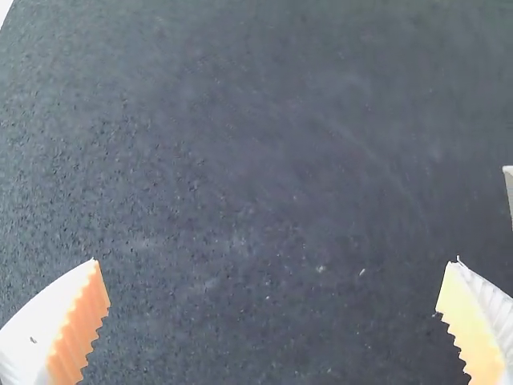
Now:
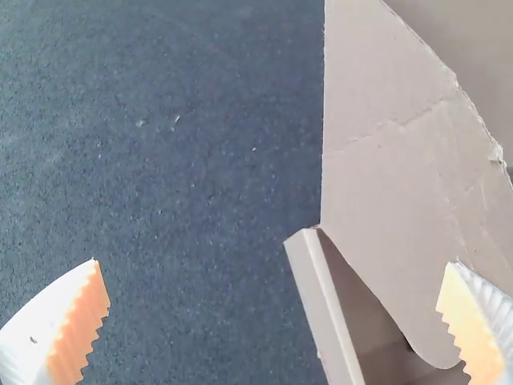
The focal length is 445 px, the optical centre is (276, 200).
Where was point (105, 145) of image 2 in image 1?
[275, 286]
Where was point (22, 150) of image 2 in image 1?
[160, 262]
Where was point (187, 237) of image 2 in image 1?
out of view
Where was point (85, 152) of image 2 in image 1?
[249, 288]
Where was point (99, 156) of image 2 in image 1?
[267, 297]
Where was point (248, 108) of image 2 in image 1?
[435, 270]
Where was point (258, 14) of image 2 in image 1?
[451, 159]
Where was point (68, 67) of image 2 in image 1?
[231, 173]
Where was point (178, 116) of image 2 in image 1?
[363, 269]
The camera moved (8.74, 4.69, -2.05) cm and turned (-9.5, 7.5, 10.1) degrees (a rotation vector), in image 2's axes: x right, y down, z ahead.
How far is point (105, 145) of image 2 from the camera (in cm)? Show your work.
In image 1: (275, 286)
Lens distortion: too large to triangulate
Depth by eye: about 28.1 cm
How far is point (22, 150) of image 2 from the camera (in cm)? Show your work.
In image 1: (160, 262)
Lens distortion: too large to triangulate
Depth by eye: about 27.3 cm
